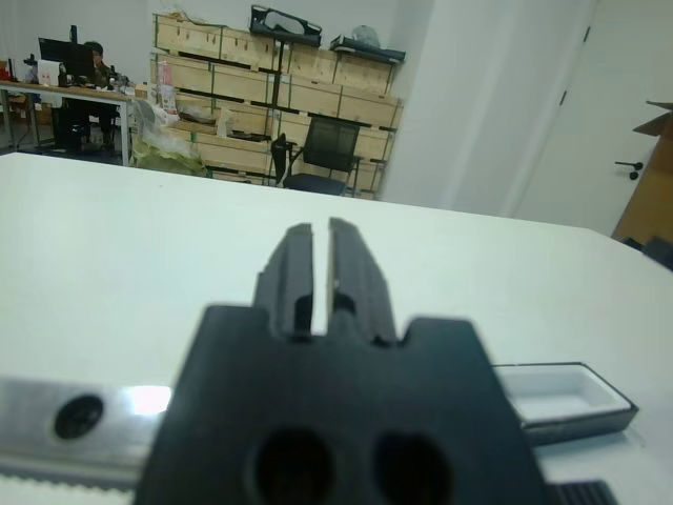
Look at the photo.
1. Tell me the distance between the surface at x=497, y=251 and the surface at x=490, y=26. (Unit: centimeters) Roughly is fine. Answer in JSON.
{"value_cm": 281}
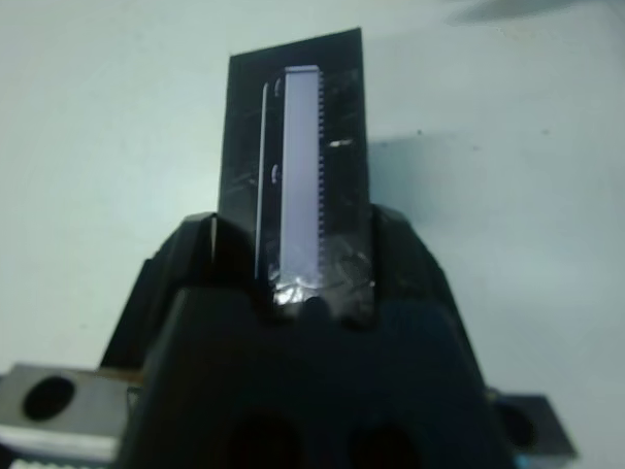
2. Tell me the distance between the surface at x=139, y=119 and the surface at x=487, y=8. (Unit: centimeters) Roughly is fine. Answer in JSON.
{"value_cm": 26}
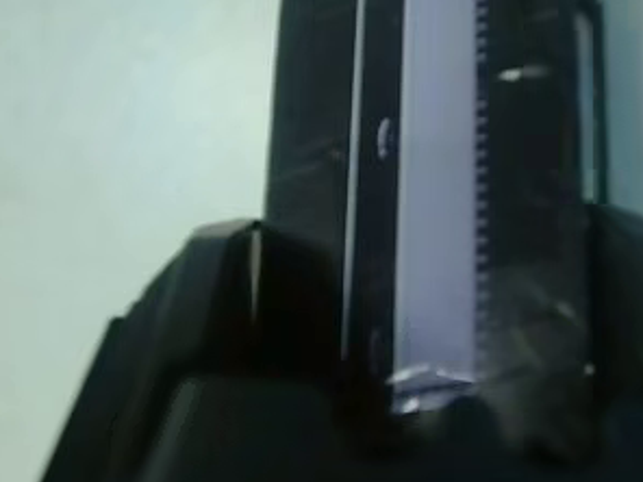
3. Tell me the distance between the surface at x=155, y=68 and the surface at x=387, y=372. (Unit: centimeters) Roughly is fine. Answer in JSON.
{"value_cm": 16}
